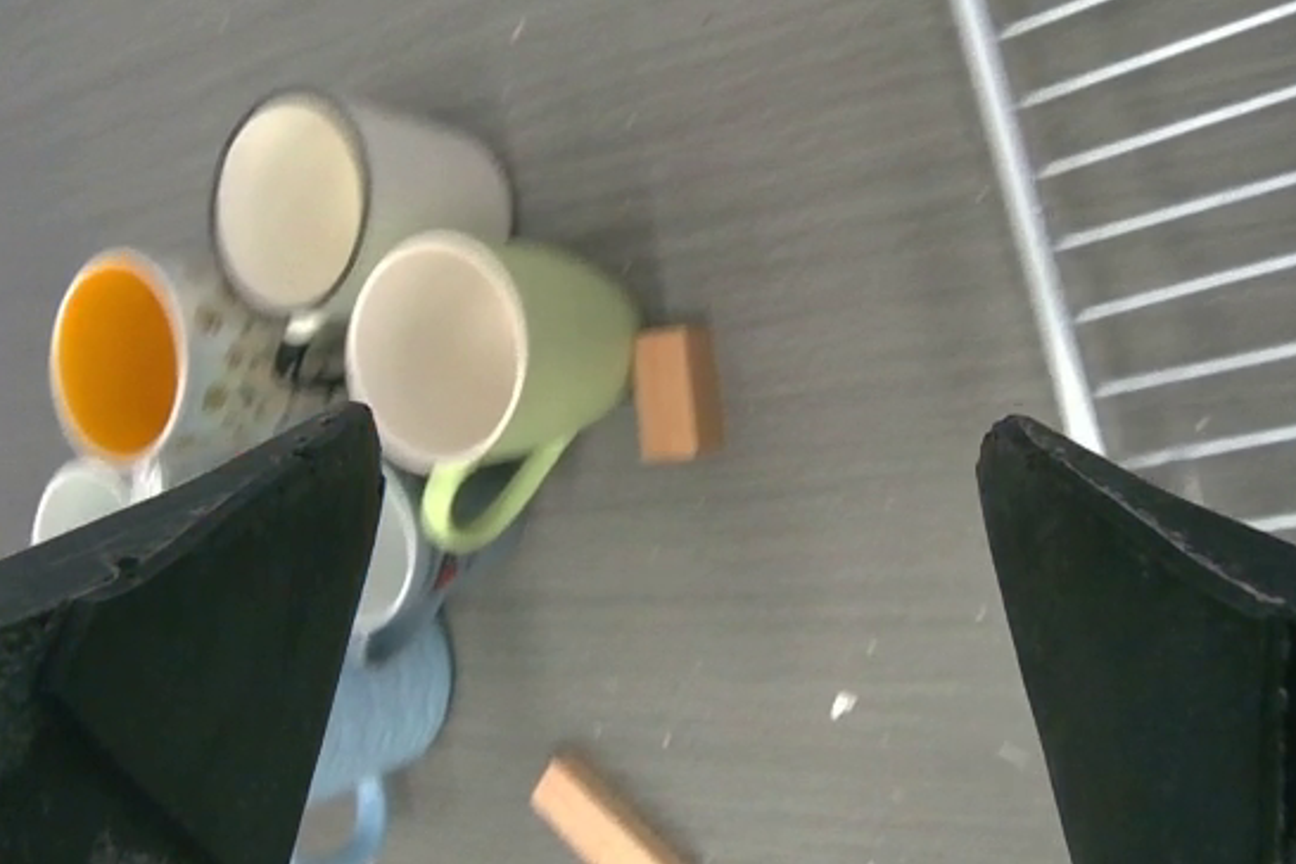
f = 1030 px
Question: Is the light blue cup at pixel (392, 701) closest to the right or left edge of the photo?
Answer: left

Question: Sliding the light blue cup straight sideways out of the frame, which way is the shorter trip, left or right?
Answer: left

